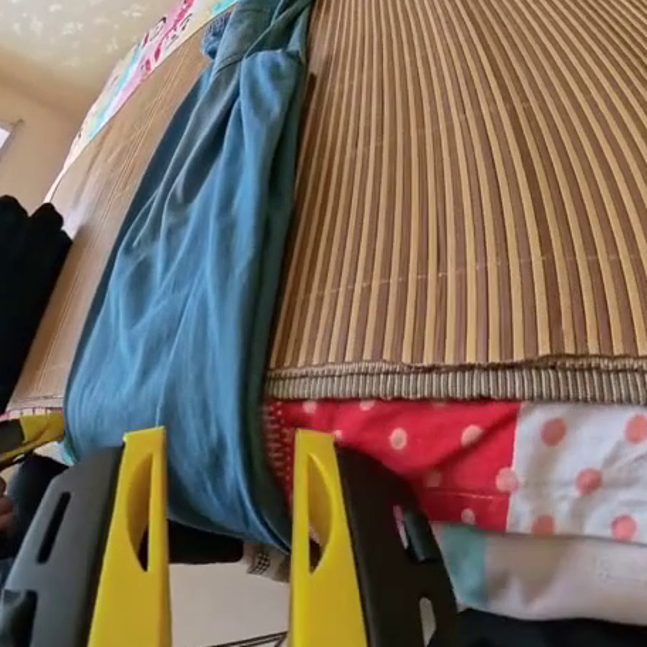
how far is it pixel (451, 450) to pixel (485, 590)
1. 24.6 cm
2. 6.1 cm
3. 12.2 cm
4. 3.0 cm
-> 2. 6.1 cm
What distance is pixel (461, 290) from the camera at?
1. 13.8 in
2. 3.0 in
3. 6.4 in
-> 3. 6.4 in
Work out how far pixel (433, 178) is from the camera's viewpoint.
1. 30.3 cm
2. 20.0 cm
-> 2. 20.0 cm
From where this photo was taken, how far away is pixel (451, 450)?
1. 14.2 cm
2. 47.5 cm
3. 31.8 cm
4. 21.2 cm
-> 1. 14.2 cm
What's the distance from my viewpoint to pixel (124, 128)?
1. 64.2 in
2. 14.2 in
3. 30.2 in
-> 3. 30.2 in
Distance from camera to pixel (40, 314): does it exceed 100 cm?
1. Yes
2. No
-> 2. No
